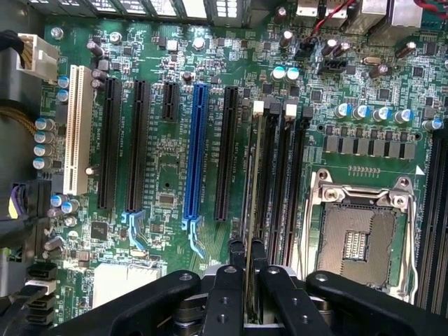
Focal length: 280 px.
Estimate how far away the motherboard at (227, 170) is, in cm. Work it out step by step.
True size ≈ 27.3 cm
Endpoints: (39, 170), (428, 170)
Apparent size = 428 - 39 = 389 px
Depth = focal length * true size / apparent size = 280 * 27.3 / 389 = 19.7 cm
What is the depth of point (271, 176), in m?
0.190
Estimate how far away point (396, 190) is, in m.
0.187
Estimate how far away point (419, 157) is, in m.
0.188
